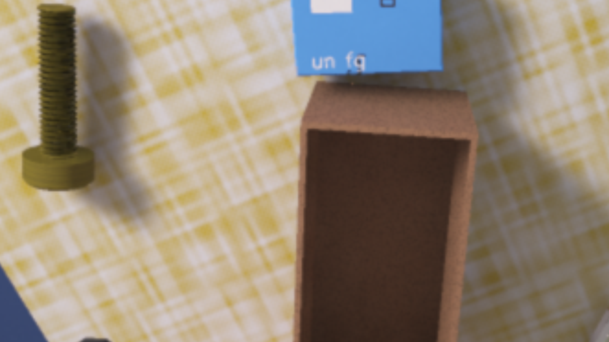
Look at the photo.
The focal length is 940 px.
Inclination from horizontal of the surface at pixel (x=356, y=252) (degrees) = 0
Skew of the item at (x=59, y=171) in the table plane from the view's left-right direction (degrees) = 85
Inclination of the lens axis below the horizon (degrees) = 71
